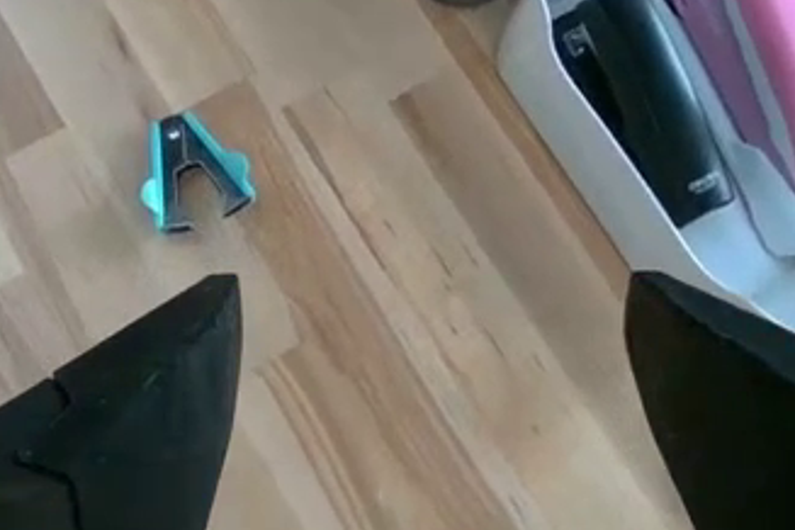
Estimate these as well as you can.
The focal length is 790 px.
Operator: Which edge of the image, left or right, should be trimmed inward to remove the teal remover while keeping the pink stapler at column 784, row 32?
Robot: left
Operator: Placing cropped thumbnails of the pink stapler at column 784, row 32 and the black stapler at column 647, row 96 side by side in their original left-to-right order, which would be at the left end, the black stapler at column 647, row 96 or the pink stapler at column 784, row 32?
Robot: the black stapler
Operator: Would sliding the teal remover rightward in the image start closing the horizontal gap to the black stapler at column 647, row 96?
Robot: yes
